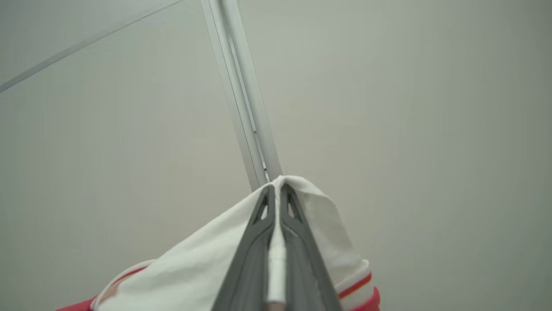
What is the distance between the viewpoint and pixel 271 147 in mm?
487

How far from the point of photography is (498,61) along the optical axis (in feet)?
1.237

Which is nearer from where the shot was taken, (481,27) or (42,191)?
(481,27)

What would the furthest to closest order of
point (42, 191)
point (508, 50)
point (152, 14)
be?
point (42, 191)
point (152, 14)
point (508, 50)

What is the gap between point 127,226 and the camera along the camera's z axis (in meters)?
0.556

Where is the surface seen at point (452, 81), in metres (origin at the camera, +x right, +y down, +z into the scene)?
(0.343, -0.177, 0.398)

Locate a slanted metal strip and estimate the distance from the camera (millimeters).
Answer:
[242, 86], 495 millimeters

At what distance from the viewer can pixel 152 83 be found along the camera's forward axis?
526 millimetres

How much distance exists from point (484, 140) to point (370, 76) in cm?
24.7

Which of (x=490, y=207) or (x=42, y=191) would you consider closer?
(x=490, y=207)

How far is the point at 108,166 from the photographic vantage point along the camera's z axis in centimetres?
56.1

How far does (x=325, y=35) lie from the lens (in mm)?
450

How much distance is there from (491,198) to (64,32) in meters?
1.092

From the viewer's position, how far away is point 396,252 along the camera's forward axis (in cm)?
42.7

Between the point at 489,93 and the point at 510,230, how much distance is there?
261 millimetres

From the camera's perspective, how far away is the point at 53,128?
0.591 meters

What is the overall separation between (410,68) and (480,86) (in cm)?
13.2

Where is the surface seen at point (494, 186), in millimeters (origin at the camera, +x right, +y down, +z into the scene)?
(414, 26, 384)
